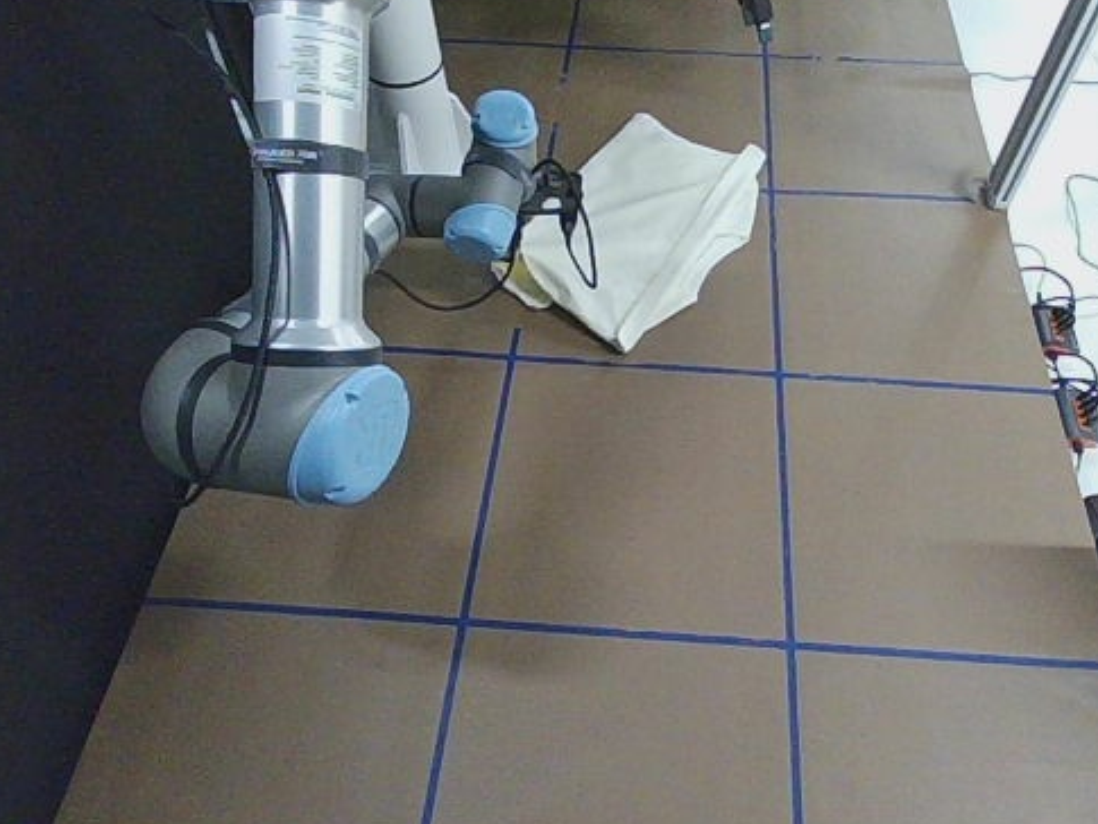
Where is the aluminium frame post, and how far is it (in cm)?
(1060, 82), 122.5 cm
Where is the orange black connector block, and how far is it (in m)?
(1056, 324), 1.374 m
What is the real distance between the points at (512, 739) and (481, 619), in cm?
14.6
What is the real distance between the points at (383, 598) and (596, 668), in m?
0.279
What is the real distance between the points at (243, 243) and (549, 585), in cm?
74.8
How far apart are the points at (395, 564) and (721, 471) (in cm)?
44.4
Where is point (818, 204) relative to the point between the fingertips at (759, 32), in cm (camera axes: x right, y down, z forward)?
10.1, 29.9, -0.4
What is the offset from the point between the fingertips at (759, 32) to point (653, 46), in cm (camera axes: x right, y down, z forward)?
-17.5, -8.2, 25.8
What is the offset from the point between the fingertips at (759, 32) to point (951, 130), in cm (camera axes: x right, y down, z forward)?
37.7, 13.4, 11.1
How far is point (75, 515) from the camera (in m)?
0.963
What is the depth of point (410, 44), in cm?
122.3
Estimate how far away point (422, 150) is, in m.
1.371
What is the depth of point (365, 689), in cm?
97.5
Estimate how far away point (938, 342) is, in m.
1.269
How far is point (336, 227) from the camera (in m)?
0.649
